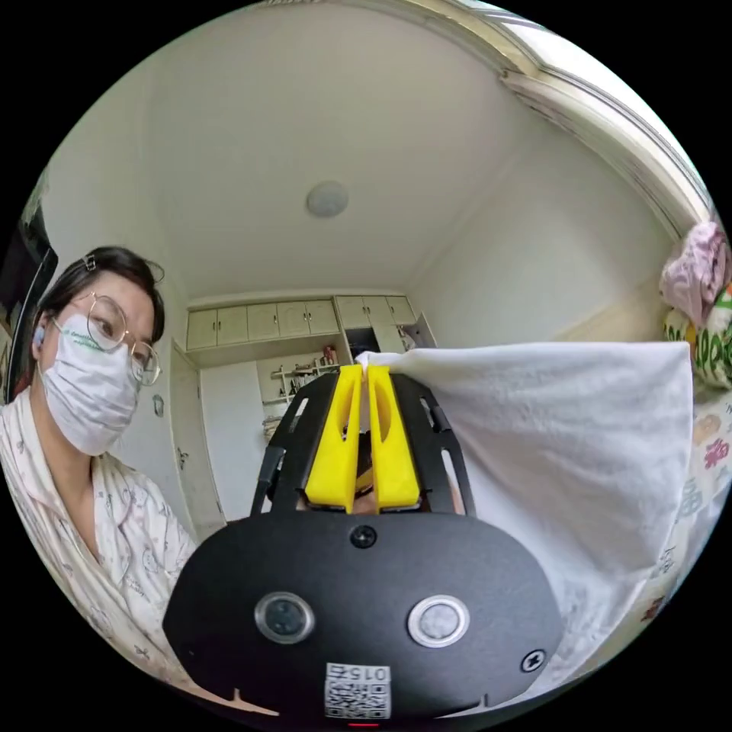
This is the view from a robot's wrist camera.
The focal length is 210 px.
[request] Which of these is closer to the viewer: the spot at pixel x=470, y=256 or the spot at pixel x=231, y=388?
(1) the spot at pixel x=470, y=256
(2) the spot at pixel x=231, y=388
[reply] (1)
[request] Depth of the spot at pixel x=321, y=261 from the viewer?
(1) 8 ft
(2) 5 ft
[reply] (1)
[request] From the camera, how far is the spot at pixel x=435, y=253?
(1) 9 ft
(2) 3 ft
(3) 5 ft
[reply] (1)
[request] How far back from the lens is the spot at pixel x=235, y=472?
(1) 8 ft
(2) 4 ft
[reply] (1)
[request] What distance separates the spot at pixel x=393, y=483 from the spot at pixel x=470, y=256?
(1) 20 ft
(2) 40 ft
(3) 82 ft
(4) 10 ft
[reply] (4)
